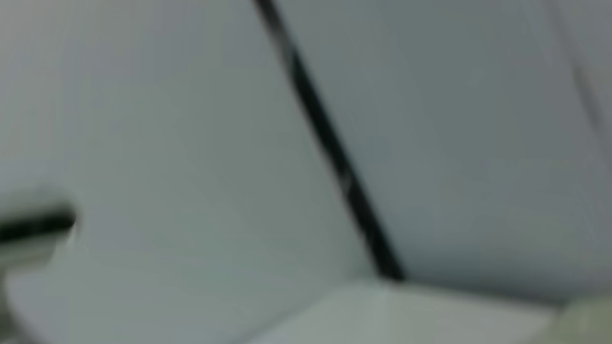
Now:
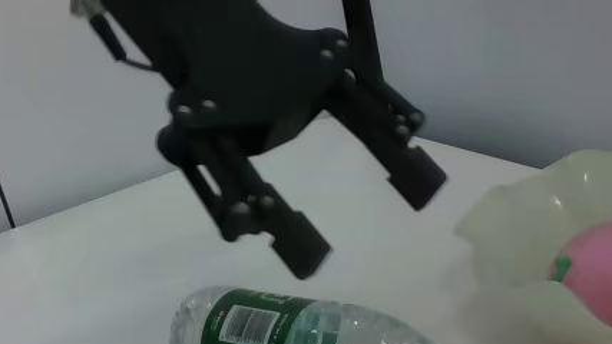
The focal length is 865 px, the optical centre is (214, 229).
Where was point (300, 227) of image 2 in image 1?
moved
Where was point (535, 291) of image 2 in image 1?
out of view
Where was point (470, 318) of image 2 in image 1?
out of view
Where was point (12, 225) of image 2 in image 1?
out of view
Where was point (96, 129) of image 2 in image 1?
[141, 333]
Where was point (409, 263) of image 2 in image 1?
out of view
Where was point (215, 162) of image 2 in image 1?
moved
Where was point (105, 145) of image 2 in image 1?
out of view
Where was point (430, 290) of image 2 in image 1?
out of view
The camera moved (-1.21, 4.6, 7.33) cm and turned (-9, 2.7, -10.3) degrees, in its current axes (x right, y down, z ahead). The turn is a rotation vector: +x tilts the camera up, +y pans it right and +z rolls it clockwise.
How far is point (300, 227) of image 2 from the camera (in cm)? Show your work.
Same point in image 1: it moved, so can't triangulate
Depth ~ 33.5 cm
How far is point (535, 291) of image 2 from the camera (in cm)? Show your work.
Same point in image 1: out of view, so can't triangulate
Depth ~ 40.9 cm
